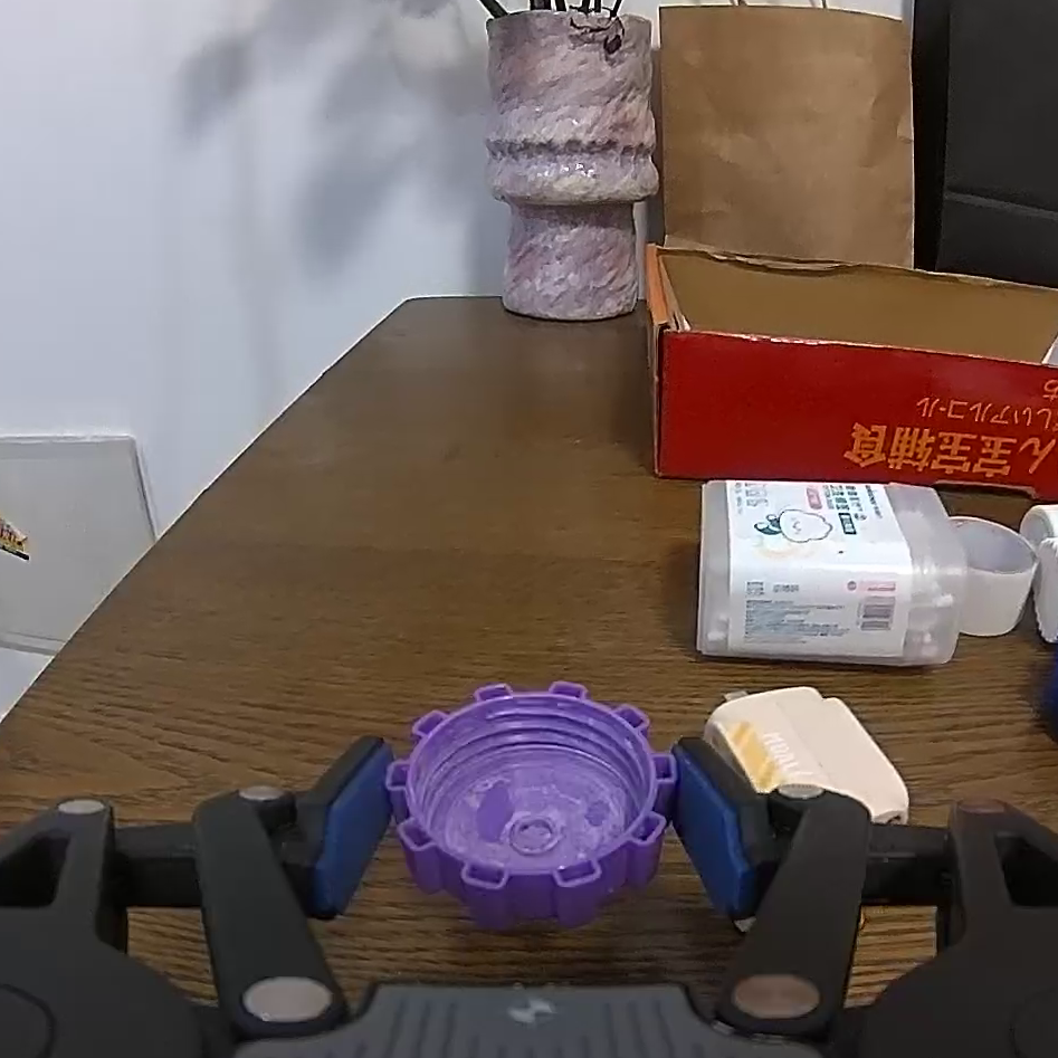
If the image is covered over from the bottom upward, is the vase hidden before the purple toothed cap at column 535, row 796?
no
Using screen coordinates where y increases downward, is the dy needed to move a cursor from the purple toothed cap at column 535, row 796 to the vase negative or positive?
negative
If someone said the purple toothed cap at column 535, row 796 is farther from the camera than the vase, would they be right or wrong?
wrong
